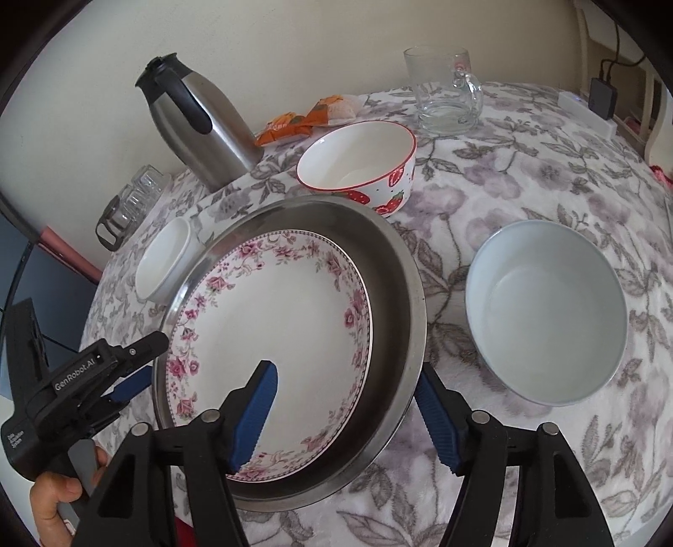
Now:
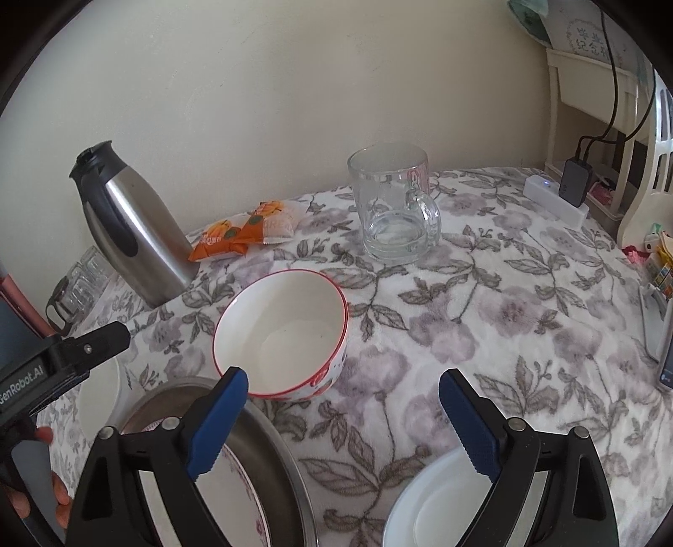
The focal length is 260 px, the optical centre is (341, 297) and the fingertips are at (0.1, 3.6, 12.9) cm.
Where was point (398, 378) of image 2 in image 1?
[458, 204]
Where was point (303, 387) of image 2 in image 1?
[383, 181]
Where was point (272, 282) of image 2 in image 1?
[349, 131]
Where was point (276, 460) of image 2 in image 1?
[374, 235]
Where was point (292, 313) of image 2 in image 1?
[367, 157]
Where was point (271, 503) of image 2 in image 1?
[368, 281]
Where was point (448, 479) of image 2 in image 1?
[514, 266]
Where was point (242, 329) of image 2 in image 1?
[320, 168]
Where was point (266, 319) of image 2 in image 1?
[343, 163]
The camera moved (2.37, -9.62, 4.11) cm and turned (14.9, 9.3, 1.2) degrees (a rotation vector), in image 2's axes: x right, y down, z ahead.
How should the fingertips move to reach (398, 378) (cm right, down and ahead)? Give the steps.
Match in image 1: (458, 204)
Lens distortion: too large to triangulate
Depth ≈ 20.4 cm
Right of the camera ≈ 4.7 cm
Down from the camera ≈ 6.7 cm
From the fingertips = (right, down, depth) − fingertips = (4.7, 6.7, 20.4) − (0.1, 3.6, 12.9) = (4.6, 3.1, 7.5) cm
Between the fingers? no
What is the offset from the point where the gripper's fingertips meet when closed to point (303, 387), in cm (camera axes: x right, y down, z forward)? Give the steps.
Match in image 1: (383, 181)
Lens distortion: too large to triangulate
Depth ≈ 15.9 cm
Right of the camera ≈ -2.5 cm
Down from the camera ≈ 5.8 cm
From the fingertips = (right, down, depth) − fingertips = (-2.5, 5.8, 15.9) − (0.1, 3.6, 12.9) = (-2.6, 2.2, 3.0) cm
Between the fingers? no
